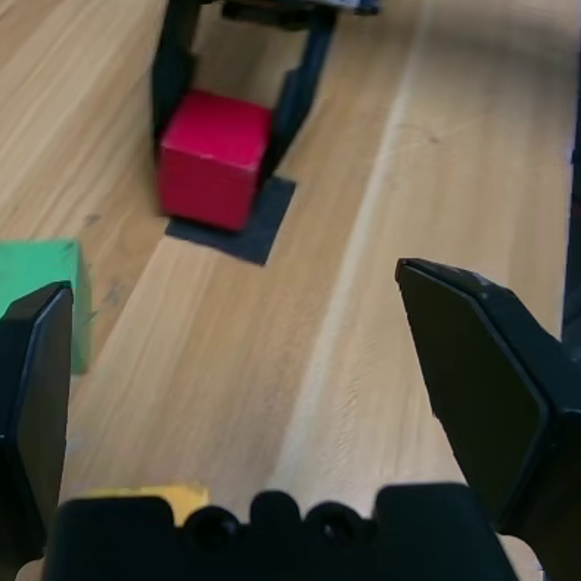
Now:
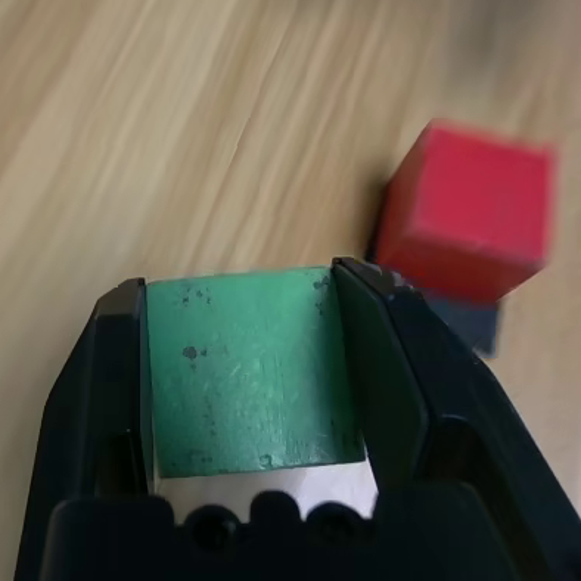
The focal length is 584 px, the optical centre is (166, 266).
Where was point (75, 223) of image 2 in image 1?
out of view
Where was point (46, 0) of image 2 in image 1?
out of view
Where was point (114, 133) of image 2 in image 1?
[8, 123]
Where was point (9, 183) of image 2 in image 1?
out of view
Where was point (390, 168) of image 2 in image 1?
hidden
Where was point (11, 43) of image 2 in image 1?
out of view
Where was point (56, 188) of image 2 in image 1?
out of view
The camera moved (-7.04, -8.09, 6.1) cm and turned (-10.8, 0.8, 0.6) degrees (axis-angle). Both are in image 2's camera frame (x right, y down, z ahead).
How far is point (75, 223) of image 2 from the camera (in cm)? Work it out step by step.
In image 1: out of view, so can't triangulate
Estimated depth ≈ 21.7 cm
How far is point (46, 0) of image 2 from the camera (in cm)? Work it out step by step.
In image 1: out of view, so can't triangulate
Estimated depth ≈ 26.2 cm
